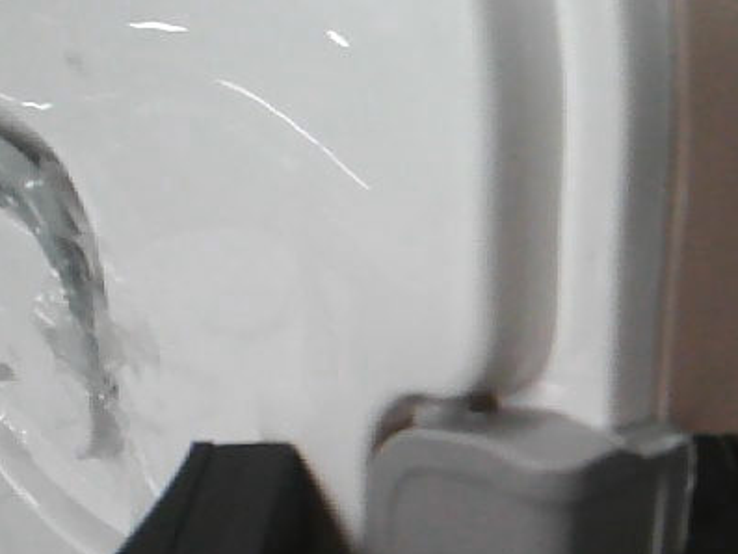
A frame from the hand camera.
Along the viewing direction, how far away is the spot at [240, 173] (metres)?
0.111
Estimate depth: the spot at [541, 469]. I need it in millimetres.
78
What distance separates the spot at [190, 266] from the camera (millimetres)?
123
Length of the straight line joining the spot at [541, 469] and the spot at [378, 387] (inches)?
1.0
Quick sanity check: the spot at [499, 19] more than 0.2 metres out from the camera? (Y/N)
N.
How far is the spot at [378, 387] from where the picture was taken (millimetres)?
98
